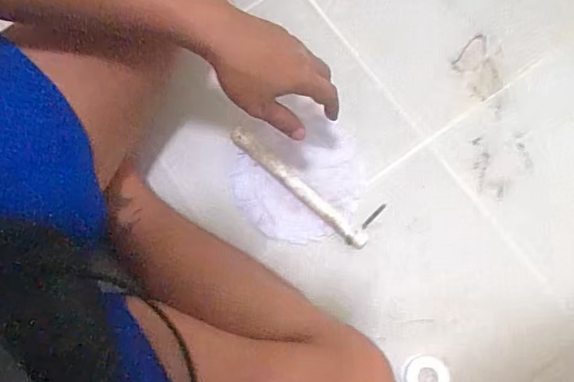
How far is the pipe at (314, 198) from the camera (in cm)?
61.0
